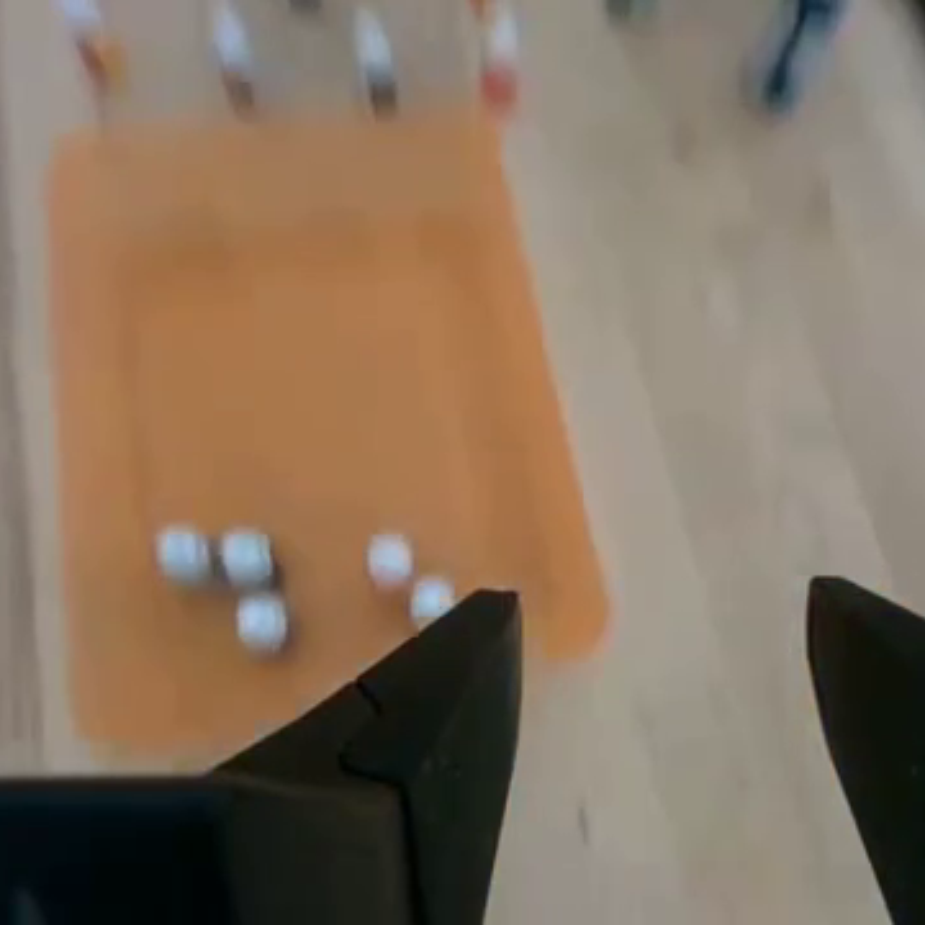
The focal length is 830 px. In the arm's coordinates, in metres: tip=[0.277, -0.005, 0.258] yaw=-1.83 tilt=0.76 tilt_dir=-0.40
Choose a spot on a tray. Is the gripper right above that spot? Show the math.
Tray: at (304, 386)
Spot straight below the gripper: (534, 744)
Offset right in the image ≈ -0.114 m
Offset up in the image ≈ 0.162 m
Image right, in the arm's axes = (cos(yaw), sin(yaw)) = (cos(-1.83), sin(-1.83)) = (-0.256, -0.967)
Image up, in the arm's axes = (-sin(yaw), cos(yaw)) = (0.967, -0.256)
Move = offset right · image right + offset up · image up = -0.114 · (-0.256, -0.967) + 0.162 · (0.967, -0.256) = (0.186, 0.069) m
New position = tip + move = (0.277, -0.005) + (0.186, 0.069) = (0.463, 0.064) m
Distance to move = √(0.186² + 0.069²) = 0.198 m
Lined up (within 0.02 m)? 0.198 ≥ 0.02, so no
